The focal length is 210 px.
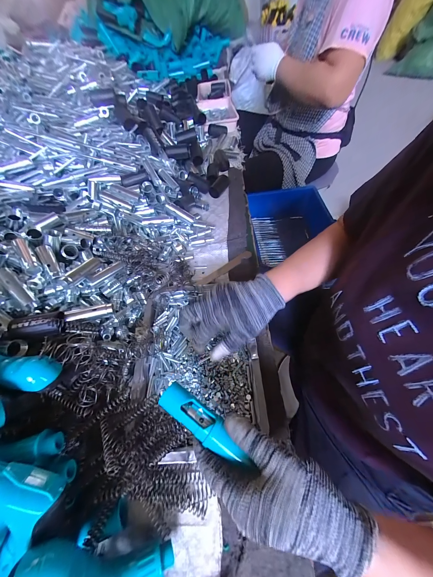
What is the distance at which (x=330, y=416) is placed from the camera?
0.366 m

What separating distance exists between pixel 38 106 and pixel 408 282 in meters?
0.919

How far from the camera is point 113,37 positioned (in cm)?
110.8

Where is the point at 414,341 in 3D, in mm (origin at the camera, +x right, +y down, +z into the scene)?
(191, 51, 203)

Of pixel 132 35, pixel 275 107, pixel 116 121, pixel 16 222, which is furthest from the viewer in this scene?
pixel 132 35

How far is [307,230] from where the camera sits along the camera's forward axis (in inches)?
38.71

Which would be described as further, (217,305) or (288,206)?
(288,206)

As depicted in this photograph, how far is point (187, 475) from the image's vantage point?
27.0 cm

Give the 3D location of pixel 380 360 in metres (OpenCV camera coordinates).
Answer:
(0.176, 0.078, 0.226)

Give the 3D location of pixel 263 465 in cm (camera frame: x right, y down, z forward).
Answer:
(4.1, 15.4, 18.3)

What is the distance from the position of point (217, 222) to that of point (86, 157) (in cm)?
33.0

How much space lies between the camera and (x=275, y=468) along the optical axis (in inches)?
6.96

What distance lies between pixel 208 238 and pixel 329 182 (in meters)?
0.897

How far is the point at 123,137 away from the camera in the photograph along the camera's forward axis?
57.4cm

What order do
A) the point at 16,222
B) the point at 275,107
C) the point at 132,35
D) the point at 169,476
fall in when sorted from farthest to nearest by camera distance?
the point at 132,35 → the point at 275,107 → the point at 16,222 → the point at 169,476

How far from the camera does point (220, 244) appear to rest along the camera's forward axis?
47.5cm

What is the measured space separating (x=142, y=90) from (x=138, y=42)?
0.640 metres

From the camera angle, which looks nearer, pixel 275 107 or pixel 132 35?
pixel 275 107

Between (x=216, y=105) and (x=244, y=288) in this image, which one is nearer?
(x=244, y=288)

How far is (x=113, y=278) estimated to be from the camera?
14.99 inches

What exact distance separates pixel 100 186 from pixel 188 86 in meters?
0.806

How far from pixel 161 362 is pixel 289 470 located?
21.5 centimetres

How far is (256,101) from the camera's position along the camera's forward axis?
146.0 cm
